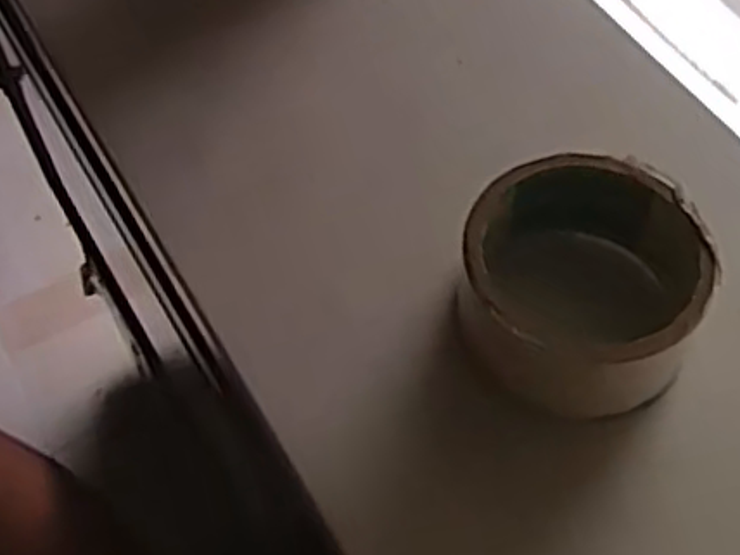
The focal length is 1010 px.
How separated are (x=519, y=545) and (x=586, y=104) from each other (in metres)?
0.19

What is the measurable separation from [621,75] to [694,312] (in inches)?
5.71

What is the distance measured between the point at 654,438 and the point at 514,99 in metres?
0.15

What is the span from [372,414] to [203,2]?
0.23m

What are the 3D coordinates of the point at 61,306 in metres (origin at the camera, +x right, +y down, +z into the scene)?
(-0.551, 0.052, 1.825)

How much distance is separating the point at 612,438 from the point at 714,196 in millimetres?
121

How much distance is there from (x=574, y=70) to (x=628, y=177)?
0.291 feet

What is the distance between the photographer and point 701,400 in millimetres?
382

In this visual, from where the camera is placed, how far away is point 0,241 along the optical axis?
193.6cm

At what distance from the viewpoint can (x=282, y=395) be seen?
1.239 ft

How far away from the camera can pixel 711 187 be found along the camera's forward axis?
423 millimetres

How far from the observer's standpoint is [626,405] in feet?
1.17

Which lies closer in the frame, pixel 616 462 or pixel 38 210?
pixel 616 462

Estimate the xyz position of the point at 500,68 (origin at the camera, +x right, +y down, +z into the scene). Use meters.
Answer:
(0.058, -0.092, 0.442)

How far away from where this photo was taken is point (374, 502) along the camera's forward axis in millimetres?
354

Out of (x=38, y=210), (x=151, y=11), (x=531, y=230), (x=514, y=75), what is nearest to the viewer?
(x=531, y=230)

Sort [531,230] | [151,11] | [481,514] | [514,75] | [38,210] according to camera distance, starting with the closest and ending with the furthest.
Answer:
[481,514], [531,230], [514,75], [151,11], [38,210]

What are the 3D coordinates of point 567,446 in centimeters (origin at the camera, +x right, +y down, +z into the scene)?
(7.1, 6.1, 36.4)

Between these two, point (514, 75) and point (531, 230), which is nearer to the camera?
point (531, 230)

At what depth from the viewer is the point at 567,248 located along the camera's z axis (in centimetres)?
39.8

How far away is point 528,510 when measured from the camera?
352mm

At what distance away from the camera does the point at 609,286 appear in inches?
15.63

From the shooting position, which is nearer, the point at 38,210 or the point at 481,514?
the point at 481,514
